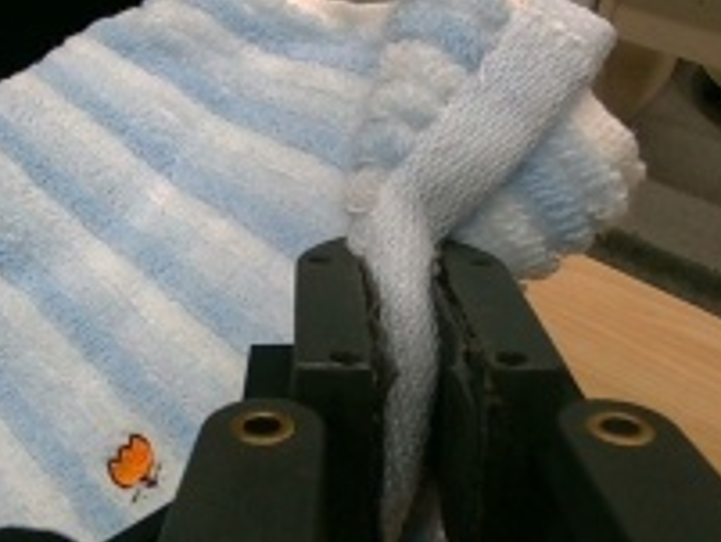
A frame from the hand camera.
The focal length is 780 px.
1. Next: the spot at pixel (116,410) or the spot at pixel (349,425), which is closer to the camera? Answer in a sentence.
Checking the spot at pixel (116,410) against the spot at pixel (349,425), the one with less depth is the spot at pixel (349,425).
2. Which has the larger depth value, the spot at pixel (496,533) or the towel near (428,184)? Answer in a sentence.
Between the spot at pixel (496,533) and the towel near (428,184), the greater distance from the camera belongs to the towel near (428,184).
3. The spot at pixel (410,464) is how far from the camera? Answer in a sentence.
The z-distance from the camera to the spot at pixel (410,464) is 92 mm.
